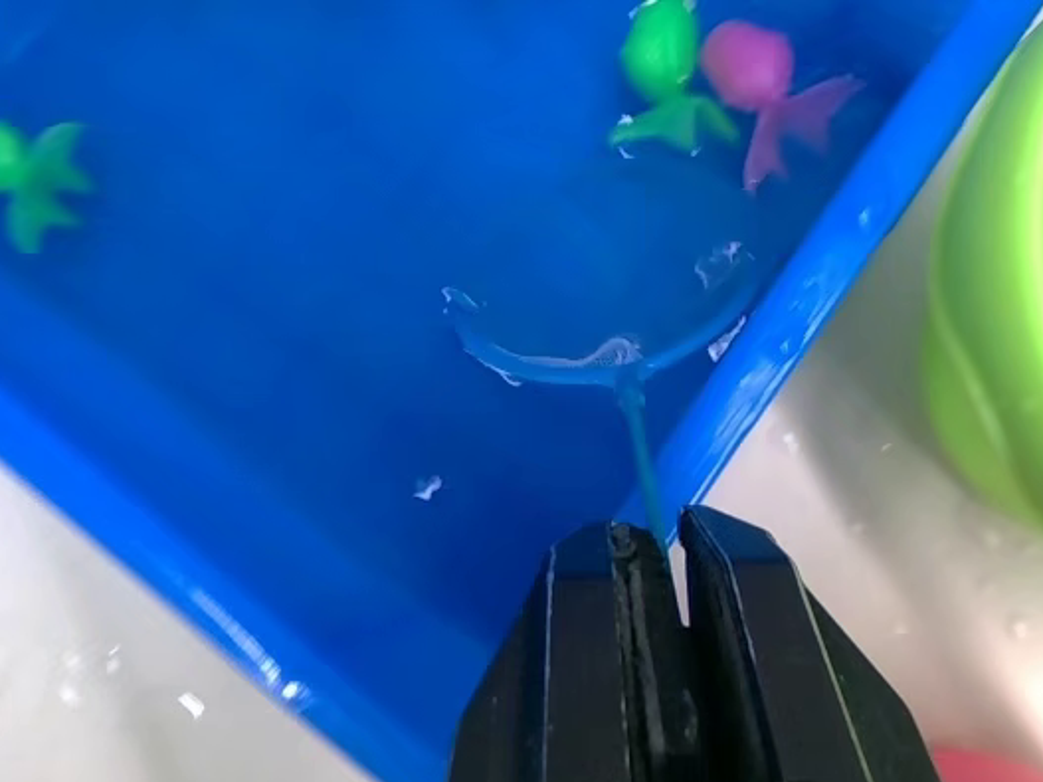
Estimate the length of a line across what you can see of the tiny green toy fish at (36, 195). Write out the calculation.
Real span ≈ 2.8 cm
Opposite edges: (36, 139), (36, 252)
Apparent span = 252 - 139 = 113 px
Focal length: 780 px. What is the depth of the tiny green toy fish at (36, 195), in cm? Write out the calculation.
Depth = focal length * real span / apparent span = 780 * 2.8 / 113 = 19.3 cm
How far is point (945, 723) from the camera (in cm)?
18.2
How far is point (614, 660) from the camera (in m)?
0.064
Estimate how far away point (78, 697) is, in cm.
21.8
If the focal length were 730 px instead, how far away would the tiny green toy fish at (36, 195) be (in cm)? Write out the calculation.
Depth = focal length * real span / apparent span = 730 * 2.8 / 113 = 18.1 cm
